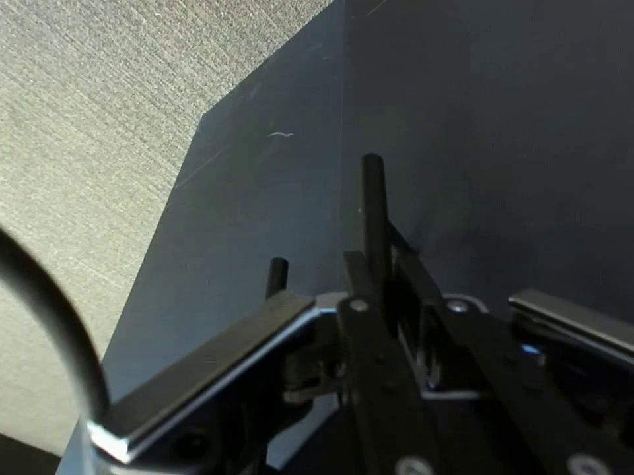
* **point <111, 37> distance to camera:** 802 mm
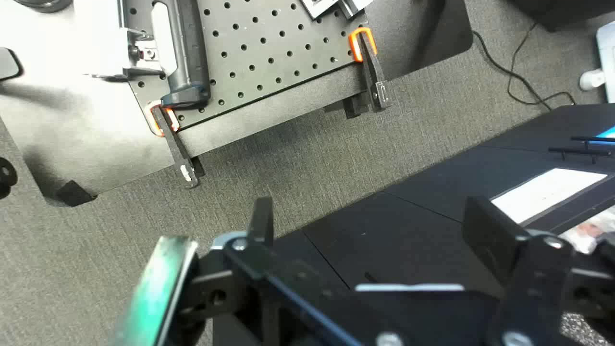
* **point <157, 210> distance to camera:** 1169 mm
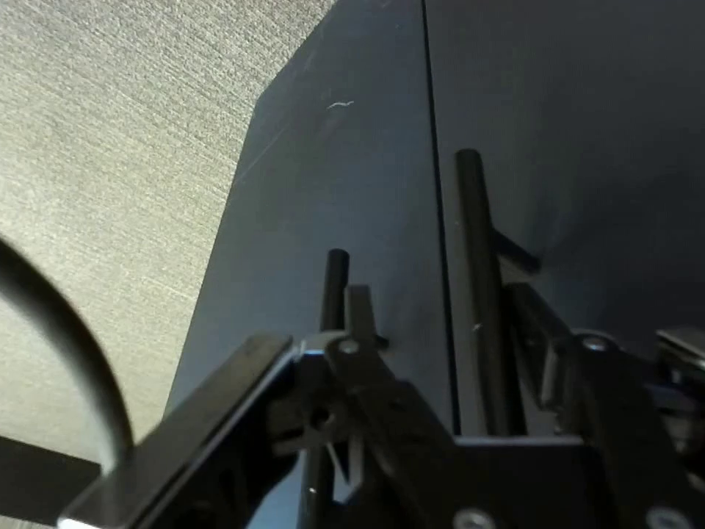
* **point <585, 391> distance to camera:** 103 mm
